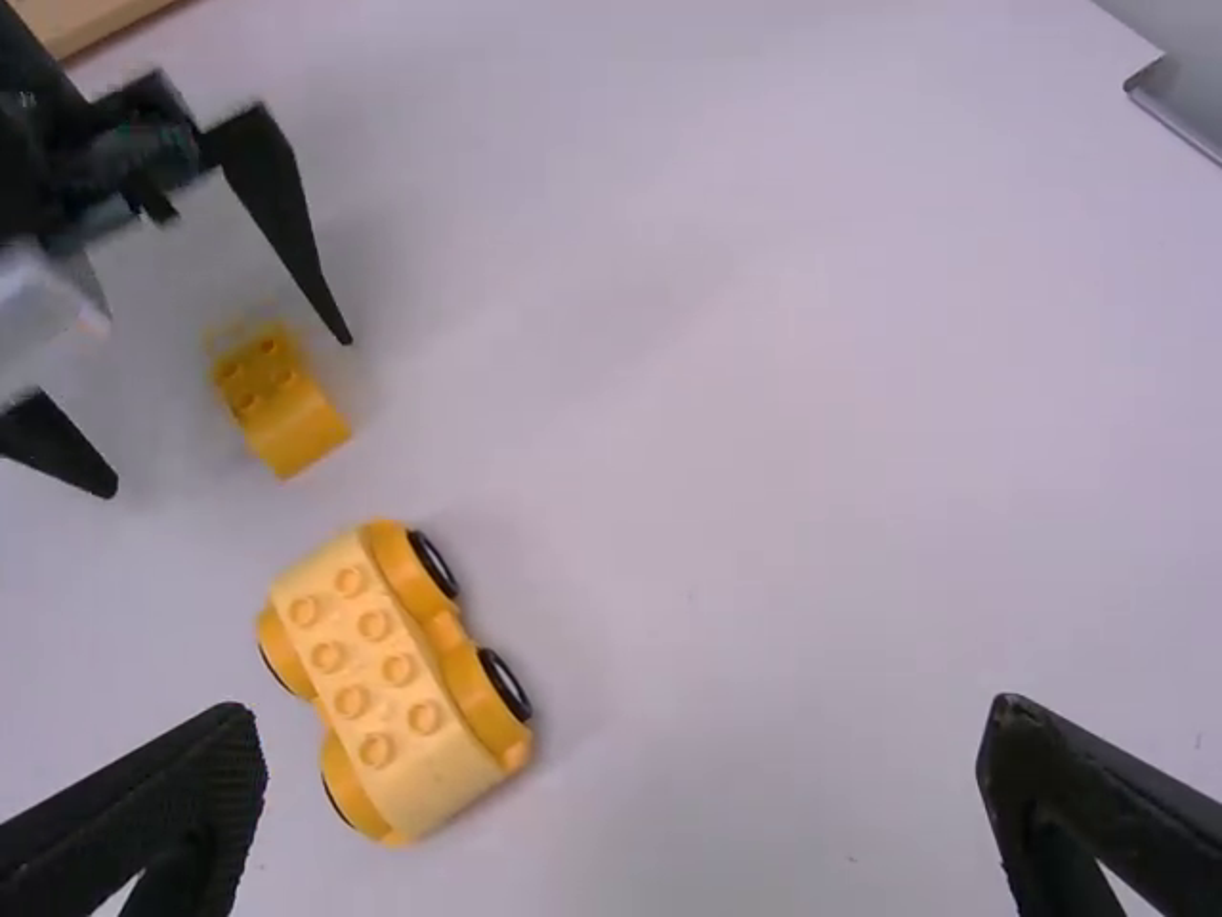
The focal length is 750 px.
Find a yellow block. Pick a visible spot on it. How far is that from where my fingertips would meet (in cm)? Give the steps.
Where the fingertips would meet: at (618, 742), depth ≈ 9.5 cm
Yellow block: at (291, 425), depth ≈ 27.1 cm
Ahead = object depth − fingertip depth = 27.1 − 9.5 = 17.6 cm
Right of the fingertips ≈ -11.7 cm
Down from the fingertips ≈ -5.0 cm
Distance = √(ahead² + right² + down²) = √(17.6² + (-11.7)² + (-5.0)²) = 21.7 cm
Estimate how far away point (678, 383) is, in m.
0.284
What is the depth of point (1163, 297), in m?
0.280
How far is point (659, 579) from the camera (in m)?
0.258
